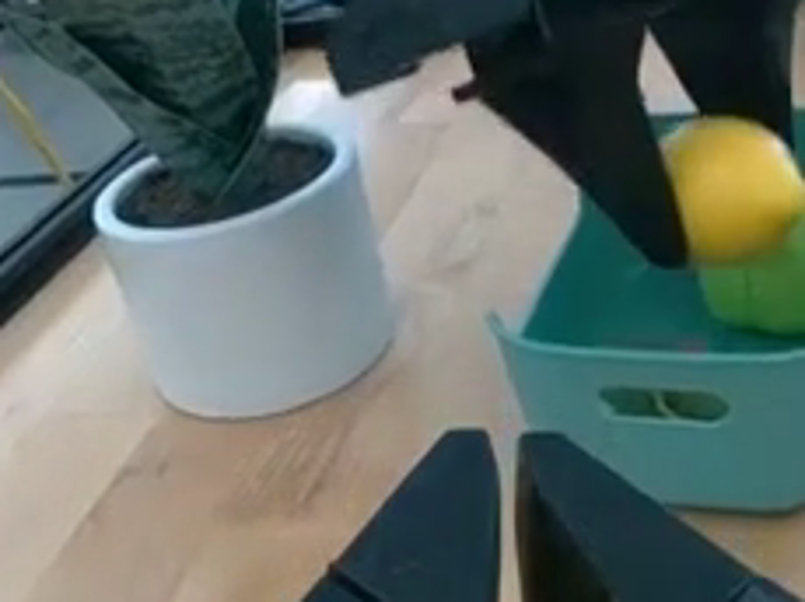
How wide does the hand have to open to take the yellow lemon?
0.034 m

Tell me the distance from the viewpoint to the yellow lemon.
0.311 m

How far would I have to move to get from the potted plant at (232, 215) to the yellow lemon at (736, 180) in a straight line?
0.171 m

